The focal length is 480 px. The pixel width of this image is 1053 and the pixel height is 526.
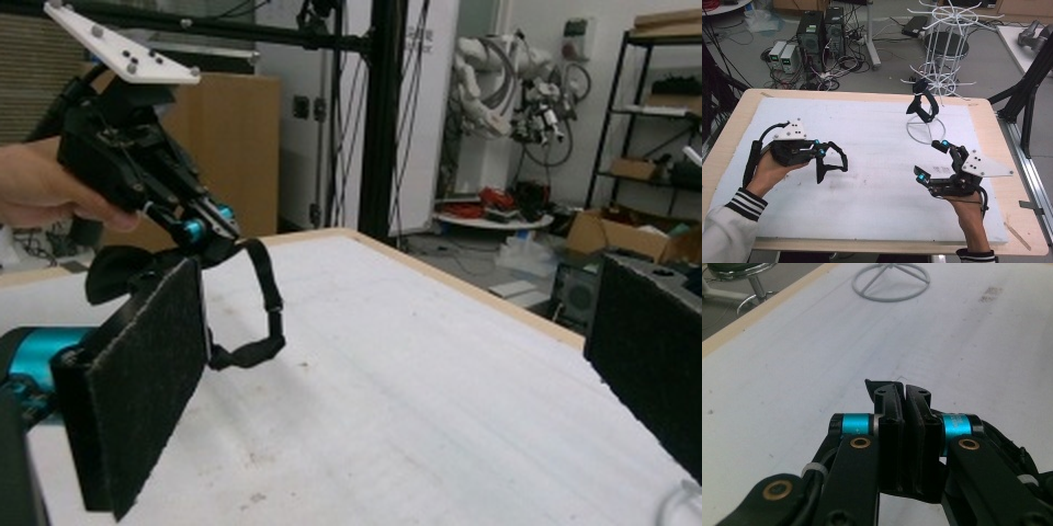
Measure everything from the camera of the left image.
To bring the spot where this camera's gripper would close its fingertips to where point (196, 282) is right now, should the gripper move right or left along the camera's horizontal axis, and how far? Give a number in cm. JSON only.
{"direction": "left", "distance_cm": 4.0}

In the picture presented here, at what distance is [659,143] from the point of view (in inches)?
116.41

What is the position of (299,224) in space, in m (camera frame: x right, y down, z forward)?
(-0.277, -0.205, 2.553)

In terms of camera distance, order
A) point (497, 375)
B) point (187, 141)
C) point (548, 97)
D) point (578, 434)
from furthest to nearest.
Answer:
point (548, 97) → point (187, 141) → point (497, 375) → point (578, 434)

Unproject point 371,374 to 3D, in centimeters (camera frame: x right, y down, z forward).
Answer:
(1.8, 9.6, 41.2)

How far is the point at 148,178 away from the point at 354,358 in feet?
0.758

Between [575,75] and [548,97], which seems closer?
[548,97]

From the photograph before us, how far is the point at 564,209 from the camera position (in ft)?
10.438

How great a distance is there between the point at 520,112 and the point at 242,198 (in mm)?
1940

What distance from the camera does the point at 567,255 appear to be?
2.727m

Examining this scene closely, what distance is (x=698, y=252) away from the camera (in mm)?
2365

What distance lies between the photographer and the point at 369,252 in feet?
2.320

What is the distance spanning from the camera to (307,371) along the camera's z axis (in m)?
0.409

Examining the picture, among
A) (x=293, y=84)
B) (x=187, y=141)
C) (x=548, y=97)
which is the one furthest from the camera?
(x=548, y=97)

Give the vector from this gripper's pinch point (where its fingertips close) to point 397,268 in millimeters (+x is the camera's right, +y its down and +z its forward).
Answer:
(56, 1, 544)

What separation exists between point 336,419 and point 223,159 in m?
1.805

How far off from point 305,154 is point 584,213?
59.26 inches

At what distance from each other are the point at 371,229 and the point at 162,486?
1.337 meters

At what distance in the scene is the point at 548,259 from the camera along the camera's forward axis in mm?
2687

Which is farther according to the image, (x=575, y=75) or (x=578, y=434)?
(x=575, y=75)

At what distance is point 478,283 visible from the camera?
2352mm

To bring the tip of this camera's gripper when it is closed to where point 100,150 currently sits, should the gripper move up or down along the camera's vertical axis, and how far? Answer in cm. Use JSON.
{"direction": "up", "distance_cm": 7.8}

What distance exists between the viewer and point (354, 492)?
0.290m

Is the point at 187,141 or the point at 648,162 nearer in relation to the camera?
the point at 187,141

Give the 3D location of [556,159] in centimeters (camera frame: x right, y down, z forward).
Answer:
(147.4, -75.0, 343.2)

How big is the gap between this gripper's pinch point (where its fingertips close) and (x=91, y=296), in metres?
0.245

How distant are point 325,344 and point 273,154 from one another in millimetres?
1781
